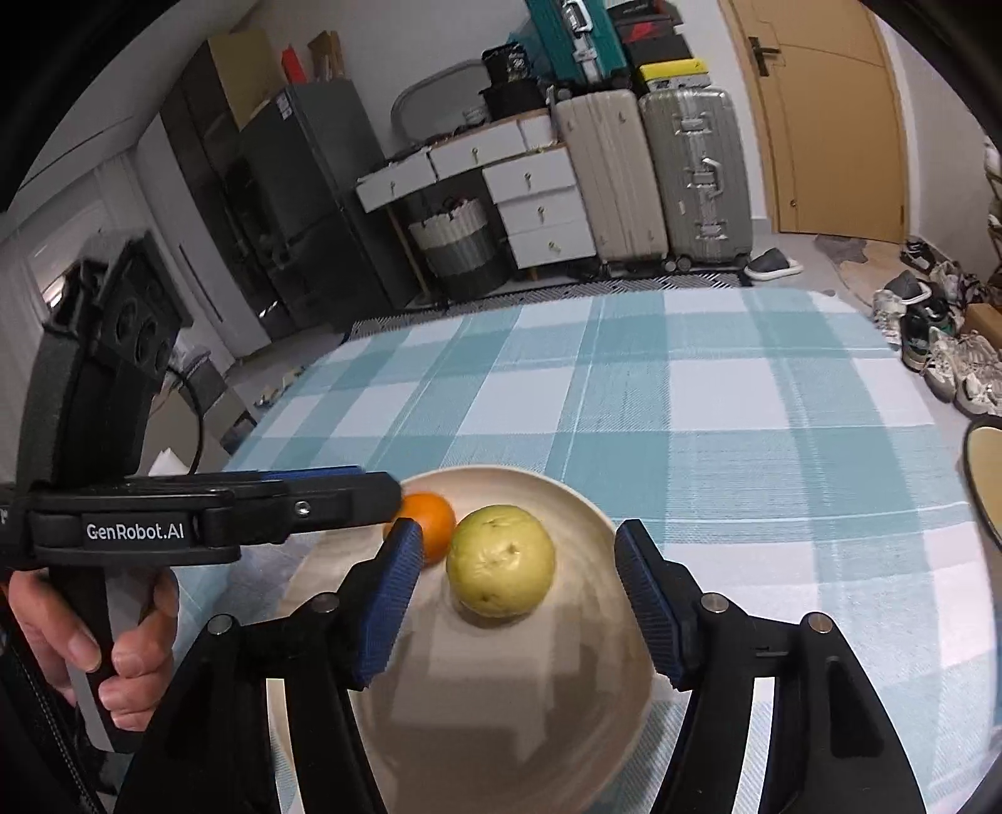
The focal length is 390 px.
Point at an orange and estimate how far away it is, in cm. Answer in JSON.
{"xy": [433, 523], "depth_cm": 18.1}
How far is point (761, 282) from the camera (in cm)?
110.7
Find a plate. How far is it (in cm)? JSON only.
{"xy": [501, 721], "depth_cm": 12.8}
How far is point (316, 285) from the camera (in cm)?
185.9
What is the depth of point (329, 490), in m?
0.127
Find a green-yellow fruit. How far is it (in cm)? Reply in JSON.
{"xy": [501, 561], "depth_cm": 13.9}
